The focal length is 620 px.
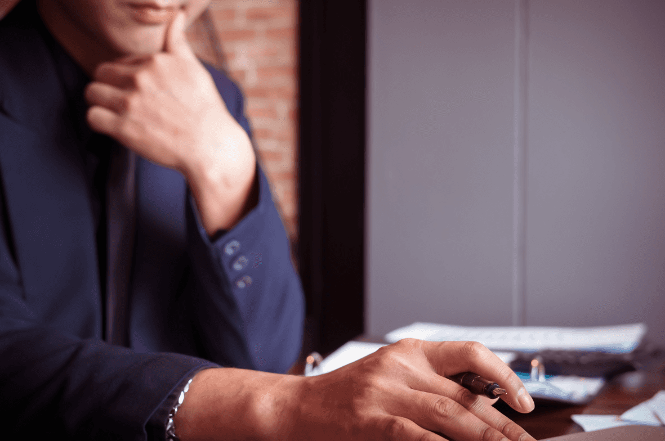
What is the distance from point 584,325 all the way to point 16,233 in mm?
1309

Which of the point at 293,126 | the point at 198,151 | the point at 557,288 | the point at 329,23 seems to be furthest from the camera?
the point at 293,126

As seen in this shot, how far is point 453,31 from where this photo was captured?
5.57 ft

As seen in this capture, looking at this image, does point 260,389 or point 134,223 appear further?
point 134,223

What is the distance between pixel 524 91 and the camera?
1.62 m

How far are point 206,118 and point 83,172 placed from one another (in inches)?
9.2

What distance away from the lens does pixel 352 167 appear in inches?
103

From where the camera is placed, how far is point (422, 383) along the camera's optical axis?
19.7 inches

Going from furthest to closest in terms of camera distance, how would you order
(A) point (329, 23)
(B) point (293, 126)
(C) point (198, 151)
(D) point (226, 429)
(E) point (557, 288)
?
(B) point (293, 126)
(A) point (329, 23)
(E) point (557, 288)
(C) point (198, 151)
(D) point (226, 429)

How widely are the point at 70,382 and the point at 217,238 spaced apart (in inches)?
11.5

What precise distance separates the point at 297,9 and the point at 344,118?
2.86 feet

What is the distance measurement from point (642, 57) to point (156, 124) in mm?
1232

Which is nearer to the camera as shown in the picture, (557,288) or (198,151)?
(198,151)

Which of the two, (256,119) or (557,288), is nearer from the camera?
(557,288)

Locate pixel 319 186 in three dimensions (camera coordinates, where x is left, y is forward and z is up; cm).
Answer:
(6, 294, 16)

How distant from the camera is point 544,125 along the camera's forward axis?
5.26 feet

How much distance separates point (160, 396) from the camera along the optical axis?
571 millimetres

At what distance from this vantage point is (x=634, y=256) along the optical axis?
5.00 feet

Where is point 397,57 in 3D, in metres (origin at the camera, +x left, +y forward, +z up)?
(-0.18, 1.74, 0.46)

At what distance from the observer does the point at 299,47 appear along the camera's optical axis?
318 cm

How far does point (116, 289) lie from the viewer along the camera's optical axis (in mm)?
955

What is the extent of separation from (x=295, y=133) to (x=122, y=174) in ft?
7.39

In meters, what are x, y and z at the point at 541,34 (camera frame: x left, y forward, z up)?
(-0.54, 1.61, 0.49)
